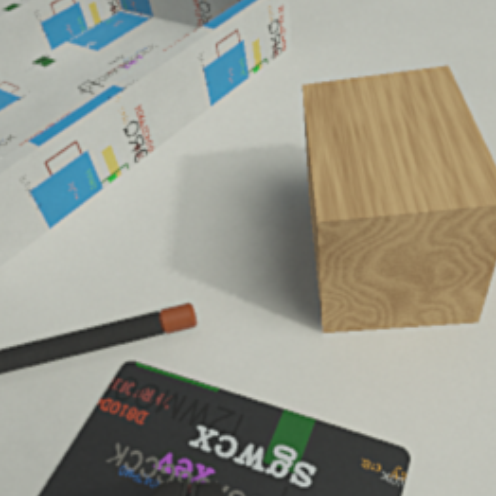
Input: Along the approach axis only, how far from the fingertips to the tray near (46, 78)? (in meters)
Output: About 0.180m
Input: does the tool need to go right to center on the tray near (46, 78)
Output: No
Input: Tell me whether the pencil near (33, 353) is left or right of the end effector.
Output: Left
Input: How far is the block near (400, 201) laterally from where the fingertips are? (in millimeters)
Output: Right 50mm
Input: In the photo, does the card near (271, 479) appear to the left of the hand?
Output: No
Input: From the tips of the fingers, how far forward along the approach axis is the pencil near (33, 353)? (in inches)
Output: About 1.4in
